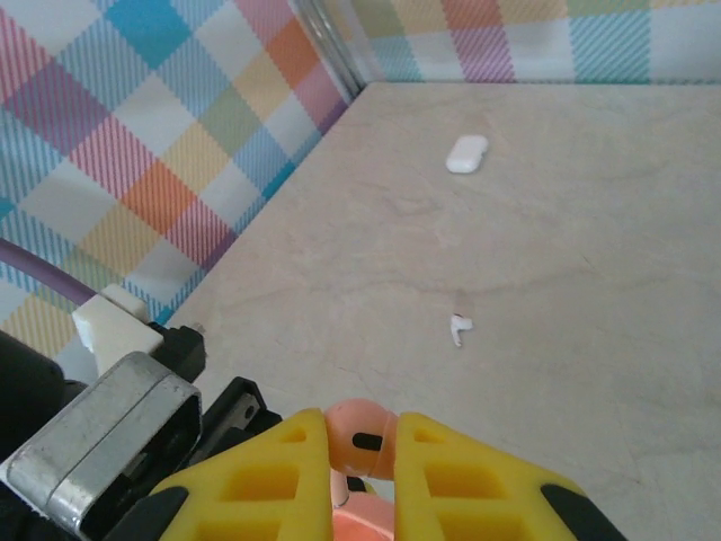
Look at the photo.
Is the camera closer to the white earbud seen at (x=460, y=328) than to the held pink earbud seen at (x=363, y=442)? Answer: No.
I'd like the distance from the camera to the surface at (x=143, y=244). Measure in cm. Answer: 69.7 cm.
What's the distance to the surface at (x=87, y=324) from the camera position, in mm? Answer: 136 mm.
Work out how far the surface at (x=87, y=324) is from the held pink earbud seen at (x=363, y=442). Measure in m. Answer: 0.101 m.
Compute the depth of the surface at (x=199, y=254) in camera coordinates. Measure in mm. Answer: 771 mm.
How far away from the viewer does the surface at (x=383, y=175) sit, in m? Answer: 0.657 m.
